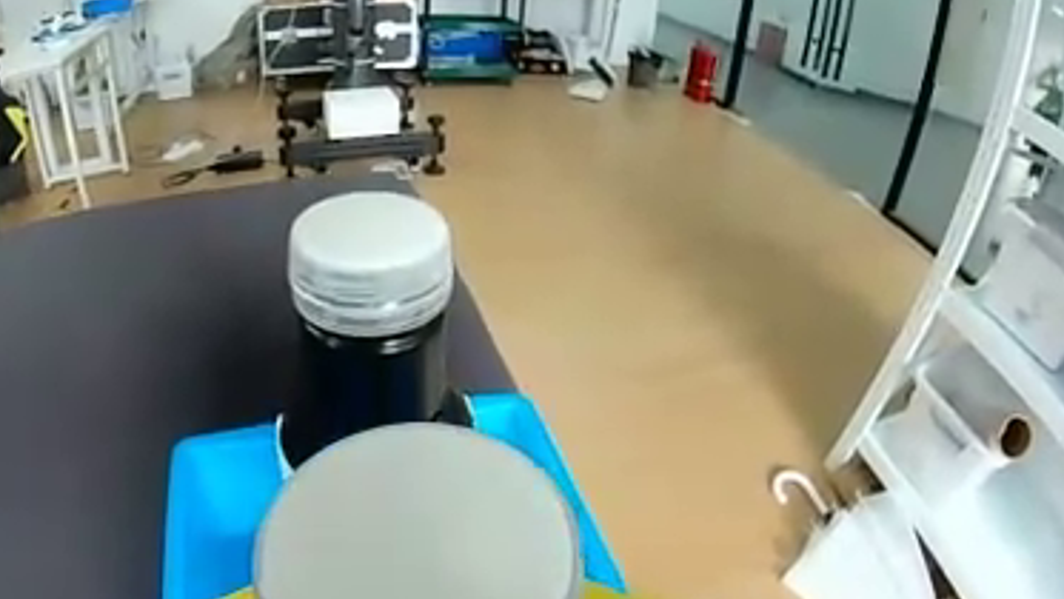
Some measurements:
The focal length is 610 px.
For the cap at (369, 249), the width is 38 mm.
